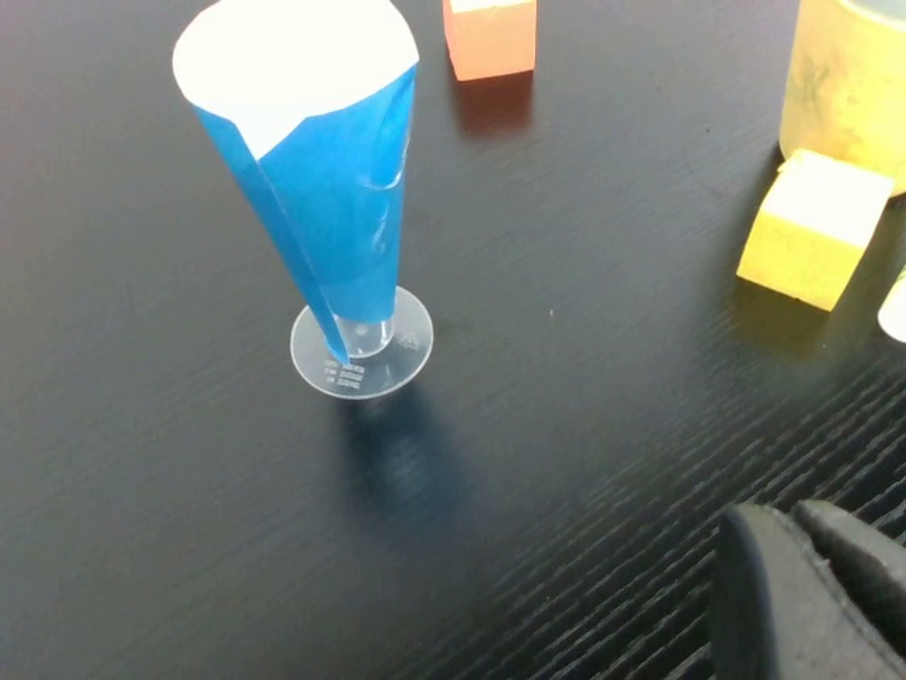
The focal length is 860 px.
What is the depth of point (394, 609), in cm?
25.8
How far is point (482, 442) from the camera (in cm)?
29.0
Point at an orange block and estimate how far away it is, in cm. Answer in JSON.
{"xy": [489, 34], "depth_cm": 38.2}
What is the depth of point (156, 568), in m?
0.269
